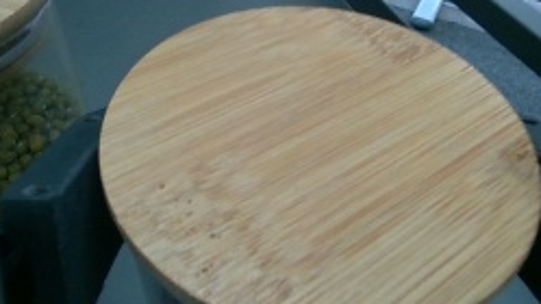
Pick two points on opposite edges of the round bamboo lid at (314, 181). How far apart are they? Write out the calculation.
Real size ≈ 6.5 cm
Edge pixels: (103, 181), (539, 181)
Size in the image = 539 - 103 = 436 px
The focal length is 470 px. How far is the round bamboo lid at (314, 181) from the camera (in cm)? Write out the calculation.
Distance from the camera = focal length * real size / size in the image = 470 * 6.5 / 436 = 7.0 cm
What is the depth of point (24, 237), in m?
0.07
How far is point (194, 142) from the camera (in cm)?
7.4
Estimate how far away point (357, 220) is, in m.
0.07
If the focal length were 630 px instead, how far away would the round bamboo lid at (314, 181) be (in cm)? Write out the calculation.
Distance from the camera = focal length * real size / size in the image = 630 * 6.5 / 436 = 9.4 cm
